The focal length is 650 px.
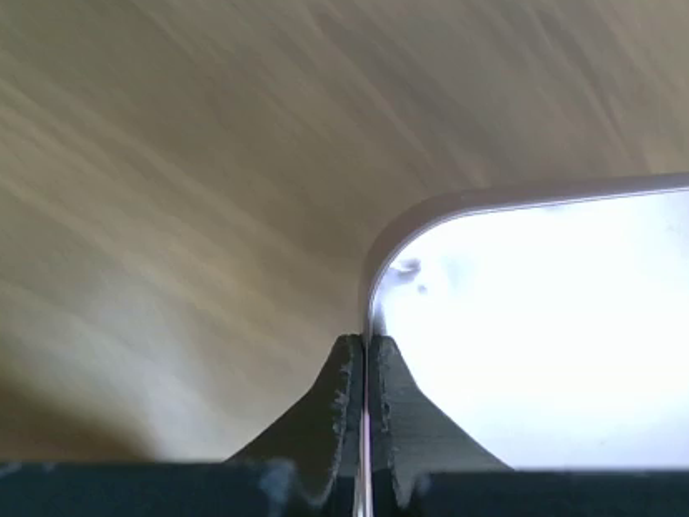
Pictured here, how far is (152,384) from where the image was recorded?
26.1 cm

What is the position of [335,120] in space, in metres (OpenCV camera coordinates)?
(-0.004, -0.056, 0.267)

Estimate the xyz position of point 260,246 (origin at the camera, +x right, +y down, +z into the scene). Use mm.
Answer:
(-34, -5, 266)

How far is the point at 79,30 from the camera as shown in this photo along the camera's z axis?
0.220 meters

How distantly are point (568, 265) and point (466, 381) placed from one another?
0.125 feet

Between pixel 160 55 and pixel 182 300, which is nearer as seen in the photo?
pixel 160 55

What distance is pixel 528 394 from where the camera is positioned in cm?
16.7

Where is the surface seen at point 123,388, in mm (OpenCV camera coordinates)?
(-86, 51, 256)

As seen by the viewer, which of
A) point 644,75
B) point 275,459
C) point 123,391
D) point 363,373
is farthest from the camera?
point 644,75

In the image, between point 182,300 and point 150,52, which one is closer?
point 150,52

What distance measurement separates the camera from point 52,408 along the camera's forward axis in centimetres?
24.6

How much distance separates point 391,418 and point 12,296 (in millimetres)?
183

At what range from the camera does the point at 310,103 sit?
261 millimetres

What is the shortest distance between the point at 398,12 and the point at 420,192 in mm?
76

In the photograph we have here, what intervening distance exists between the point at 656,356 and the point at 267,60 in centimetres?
17.2

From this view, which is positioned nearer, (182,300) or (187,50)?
(187,50)

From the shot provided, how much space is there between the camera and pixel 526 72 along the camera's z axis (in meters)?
0.304

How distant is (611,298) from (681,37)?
0.842 ft

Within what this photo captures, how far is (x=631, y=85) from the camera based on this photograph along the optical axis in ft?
1.101

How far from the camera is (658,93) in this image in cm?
34.6

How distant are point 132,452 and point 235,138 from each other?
0.133 m

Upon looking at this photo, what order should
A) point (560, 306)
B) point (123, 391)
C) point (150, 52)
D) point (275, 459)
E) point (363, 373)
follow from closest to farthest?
1. point (275, 459)
2. point (363, 373)
3. point (560, 306)
4. point (150, 52)
5. point (123, 391)

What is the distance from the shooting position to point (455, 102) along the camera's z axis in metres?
0.290
